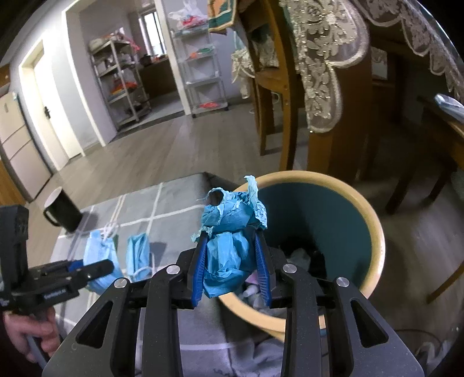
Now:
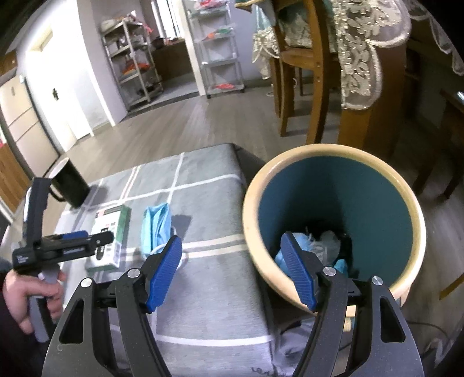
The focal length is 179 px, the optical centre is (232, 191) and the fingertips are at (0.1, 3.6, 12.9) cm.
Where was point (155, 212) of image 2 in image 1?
[136, 241]
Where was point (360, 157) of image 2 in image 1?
[320, 181]
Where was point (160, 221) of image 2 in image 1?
[140, 248]
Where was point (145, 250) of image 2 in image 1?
[129, 271]
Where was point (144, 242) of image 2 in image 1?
[128, 266]
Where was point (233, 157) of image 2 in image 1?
[204, 187]
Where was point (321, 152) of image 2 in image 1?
[284, 179]
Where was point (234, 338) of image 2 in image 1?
[199, 343]
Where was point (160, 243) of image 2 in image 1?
[141, 267]
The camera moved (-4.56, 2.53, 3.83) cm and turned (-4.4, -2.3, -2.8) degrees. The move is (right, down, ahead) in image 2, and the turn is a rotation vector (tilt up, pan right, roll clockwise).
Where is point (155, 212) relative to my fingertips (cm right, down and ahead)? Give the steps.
Match in image 1: (136, 241)
Lens distortion: too large to triangulate
Depth ≈ 24.2 cm
Right of the camera ≈ -11.3 cm
Down from the camera ≈ 3.0 cm
From the fingertips = (right, down, depth) - fingertips = (-11.3, 3.0, 24.2) - (0.1, 3.6, 12.9) = (-11.4, -0.6, 11.3) cm
Between the fingers? no
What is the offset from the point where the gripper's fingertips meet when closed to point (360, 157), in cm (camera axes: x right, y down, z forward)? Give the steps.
Match in image 1: (320, 181)
Lens distortion: too large to triangulate
Depth ≈ 23.8 cm
Right of the camera ≈ 21.1 cm
Down from the camera ≈ -5.7 cm
From the fingertips = (right, down, depth) - fingertips = (21.1, -5.7, 23.8) - (0.1, 3.6, 12.9) = (21.0, -9.3, 10.9) cm
Between the fingers? no
